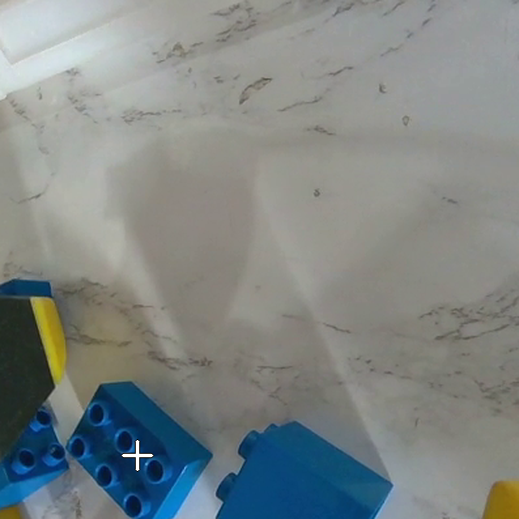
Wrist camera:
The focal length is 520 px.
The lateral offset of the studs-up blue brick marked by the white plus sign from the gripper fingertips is 3.4 centimetres left.
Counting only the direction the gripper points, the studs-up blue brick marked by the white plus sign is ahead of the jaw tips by 7.7 centimetres.
